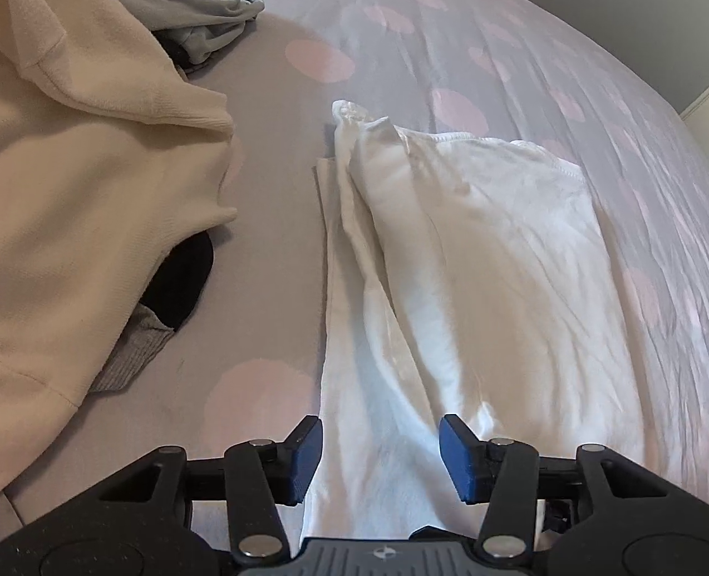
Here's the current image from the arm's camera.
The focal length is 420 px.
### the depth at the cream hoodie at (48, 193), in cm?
roughly 15.8 cm

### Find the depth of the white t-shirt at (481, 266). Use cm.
roughly 28.9 cm

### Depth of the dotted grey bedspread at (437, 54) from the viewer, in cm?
roughly 45.3 cm

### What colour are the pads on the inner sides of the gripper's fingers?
Dark blue

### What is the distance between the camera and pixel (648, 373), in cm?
roughly 32.3 cm

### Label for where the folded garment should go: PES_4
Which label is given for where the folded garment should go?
PES_4

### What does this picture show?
A robot gripper is over a folded white garment on a grey sheet with pink dots, with a pile of other clothes to the left.

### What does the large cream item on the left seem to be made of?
Soft, fleecy fabric

